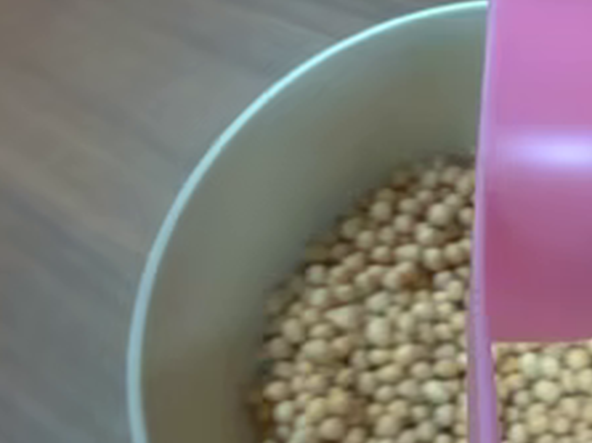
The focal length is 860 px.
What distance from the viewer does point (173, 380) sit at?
234mm

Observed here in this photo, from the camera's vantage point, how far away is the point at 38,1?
491mm

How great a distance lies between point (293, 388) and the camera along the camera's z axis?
251 mm

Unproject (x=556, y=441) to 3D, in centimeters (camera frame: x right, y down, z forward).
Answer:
(6.9, 5.9, 22.1)

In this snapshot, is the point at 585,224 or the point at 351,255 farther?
the point at 351,255

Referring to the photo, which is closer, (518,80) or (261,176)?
(518,80)

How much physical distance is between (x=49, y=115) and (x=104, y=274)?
0.330 ft

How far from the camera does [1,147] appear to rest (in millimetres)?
451

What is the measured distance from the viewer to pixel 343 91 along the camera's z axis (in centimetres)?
25.0

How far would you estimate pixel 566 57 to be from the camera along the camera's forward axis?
0.126m

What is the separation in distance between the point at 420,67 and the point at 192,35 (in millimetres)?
206

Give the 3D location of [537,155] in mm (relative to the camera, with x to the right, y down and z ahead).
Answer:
(36, -10, 124)

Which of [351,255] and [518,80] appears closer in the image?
[518,80]

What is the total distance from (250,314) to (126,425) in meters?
0.113

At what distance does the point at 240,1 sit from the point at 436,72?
0.661 feet

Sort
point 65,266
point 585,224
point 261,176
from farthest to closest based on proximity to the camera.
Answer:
point 65,266 > point 261,176 > point 585,224

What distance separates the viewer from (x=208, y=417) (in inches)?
9.41

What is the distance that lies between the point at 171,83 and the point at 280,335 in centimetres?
19.4

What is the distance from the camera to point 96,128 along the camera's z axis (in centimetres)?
42.9

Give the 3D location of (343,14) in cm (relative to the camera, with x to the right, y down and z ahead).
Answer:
(2.3, -9.3, 39.5)

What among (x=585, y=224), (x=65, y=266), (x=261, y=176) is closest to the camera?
(x=585, y=224)

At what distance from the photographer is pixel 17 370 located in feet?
1.263

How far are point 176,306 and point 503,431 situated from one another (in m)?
0.094
